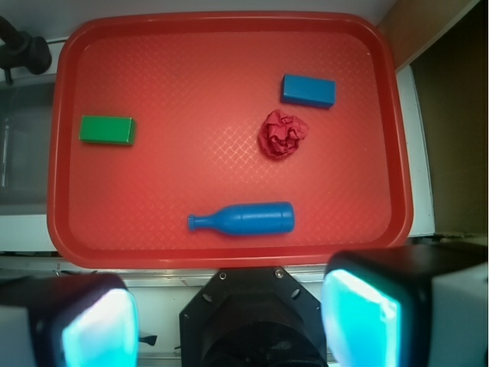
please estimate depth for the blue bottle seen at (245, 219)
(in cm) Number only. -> 26.1
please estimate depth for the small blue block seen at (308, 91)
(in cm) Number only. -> 28.7
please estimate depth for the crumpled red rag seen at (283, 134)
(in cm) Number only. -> 26.2
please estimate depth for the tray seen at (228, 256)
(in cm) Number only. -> 27.1
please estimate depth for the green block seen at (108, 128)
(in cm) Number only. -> 27.9
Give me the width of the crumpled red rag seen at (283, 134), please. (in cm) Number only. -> 4.7
